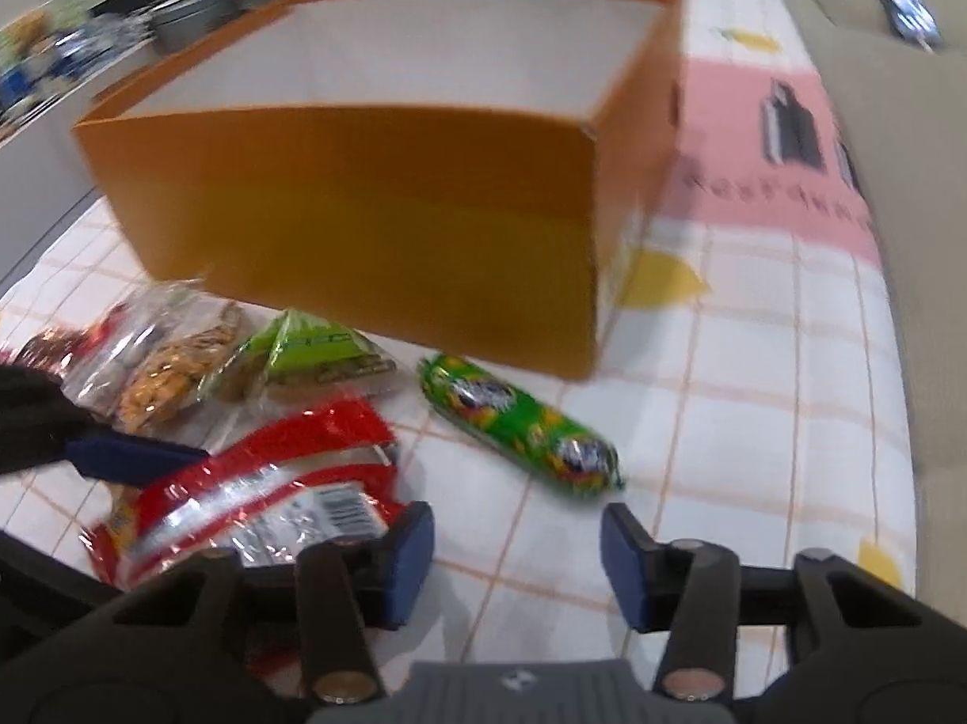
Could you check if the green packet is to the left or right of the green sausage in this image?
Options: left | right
left
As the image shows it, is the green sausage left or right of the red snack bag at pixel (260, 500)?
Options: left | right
right
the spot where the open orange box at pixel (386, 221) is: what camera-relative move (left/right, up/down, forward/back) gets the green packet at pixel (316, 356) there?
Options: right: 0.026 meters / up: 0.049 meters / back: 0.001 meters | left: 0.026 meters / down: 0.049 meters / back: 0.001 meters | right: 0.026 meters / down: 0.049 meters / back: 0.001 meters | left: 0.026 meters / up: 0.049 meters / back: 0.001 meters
right: 0.026 meters / up: 0.049 meters / back: 0.001 meters
